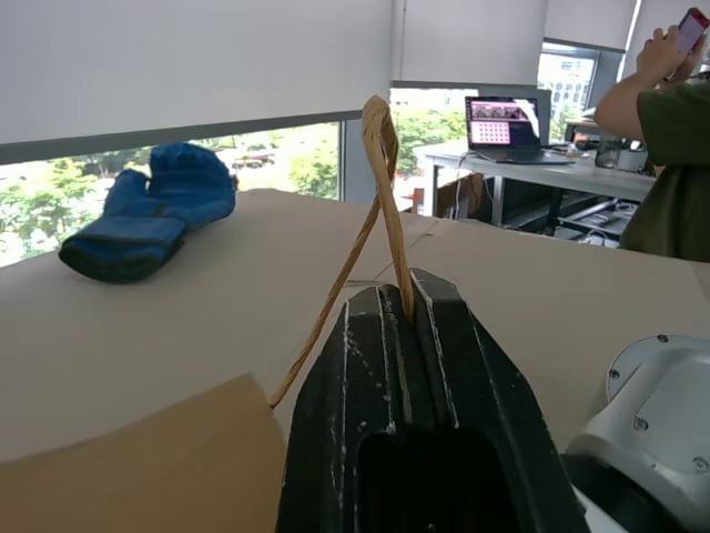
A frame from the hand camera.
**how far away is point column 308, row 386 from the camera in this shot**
~67 mm

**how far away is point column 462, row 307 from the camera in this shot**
~75 mm

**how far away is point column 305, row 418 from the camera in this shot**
~63 mm

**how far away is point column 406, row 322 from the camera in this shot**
~75 mm

